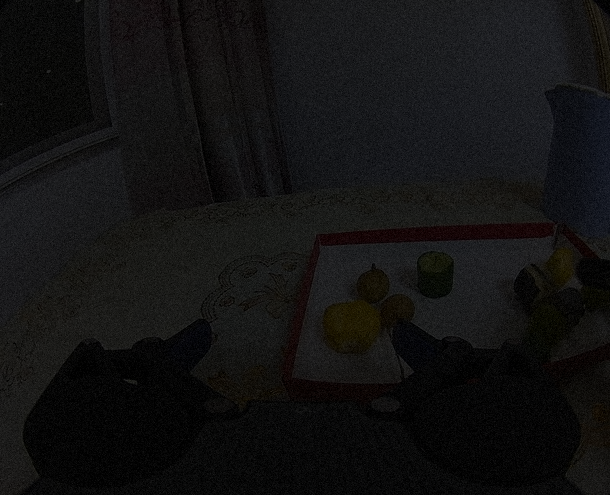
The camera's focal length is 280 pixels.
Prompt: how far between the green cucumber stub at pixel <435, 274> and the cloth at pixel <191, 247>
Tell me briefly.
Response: approx 33.6 cm

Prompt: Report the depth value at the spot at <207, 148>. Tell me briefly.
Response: About 80.5 cm.

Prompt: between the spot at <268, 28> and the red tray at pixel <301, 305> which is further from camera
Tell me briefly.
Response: The spot at <268, 28>, by depth.

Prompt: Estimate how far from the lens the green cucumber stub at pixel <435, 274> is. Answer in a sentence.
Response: The green cucumber stub at pixel <435, 274> sits about 22.2 cm away.

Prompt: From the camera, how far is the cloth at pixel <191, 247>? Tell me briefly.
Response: Close to 40.6 cm.

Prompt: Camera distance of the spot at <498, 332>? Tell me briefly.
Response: Approximately 18.9 cm.

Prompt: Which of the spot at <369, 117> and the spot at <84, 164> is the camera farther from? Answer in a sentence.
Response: That would be the spot at <369, 117>.

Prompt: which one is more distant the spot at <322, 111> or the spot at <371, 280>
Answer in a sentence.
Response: The spot at <322, 111>, it's more distant.

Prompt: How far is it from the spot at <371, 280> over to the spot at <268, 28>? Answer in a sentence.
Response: I'd say 126.0 cm.

